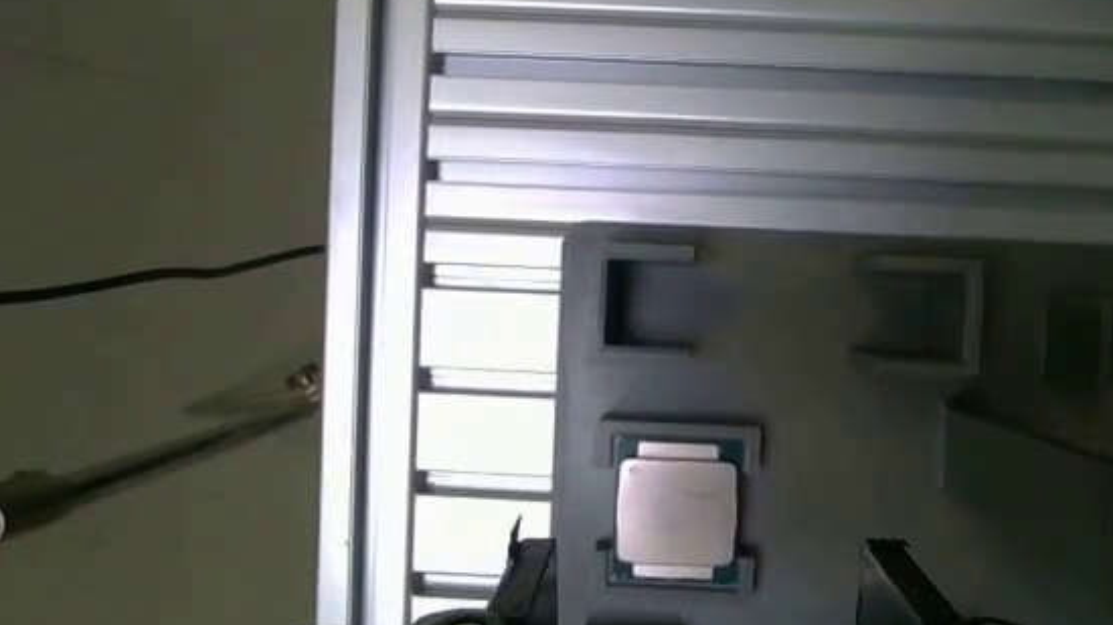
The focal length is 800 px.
Input: how wide would u say the cpu is
Use a full sentence.
Output: Measured across, the cpu comes to 43 millimetres.
